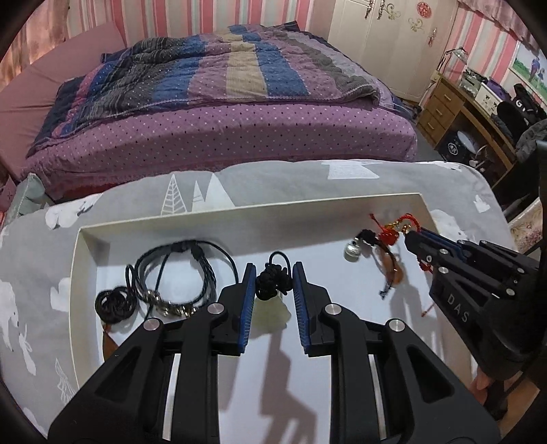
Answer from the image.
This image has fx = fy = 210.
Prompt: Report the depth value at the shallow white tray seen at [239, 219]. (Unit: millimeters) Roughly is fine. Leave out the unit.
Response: 155

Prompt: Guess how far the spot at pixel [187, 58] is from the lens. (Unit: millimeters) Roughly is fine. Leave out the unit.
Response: 910

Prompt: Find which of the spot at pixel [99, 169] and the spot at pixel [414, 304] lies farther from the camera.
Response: spot at pixel [99, 169]

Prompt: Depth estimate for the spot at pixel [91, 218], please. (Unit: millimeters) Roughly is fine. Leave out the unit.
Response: 159

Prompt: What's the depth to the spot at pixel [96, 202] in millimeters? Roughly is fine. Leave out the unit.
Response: 171

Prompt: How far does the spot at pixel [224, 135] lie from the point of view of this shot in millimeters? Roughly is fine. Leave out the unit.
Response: 726

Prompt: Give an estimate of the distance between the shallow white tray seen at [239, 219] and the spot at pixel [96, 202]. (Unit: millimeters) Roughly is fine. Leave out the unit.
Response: 171

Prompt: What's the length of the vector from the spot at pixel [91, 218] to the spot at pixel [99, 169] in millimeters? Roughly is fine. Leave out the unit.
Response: 807

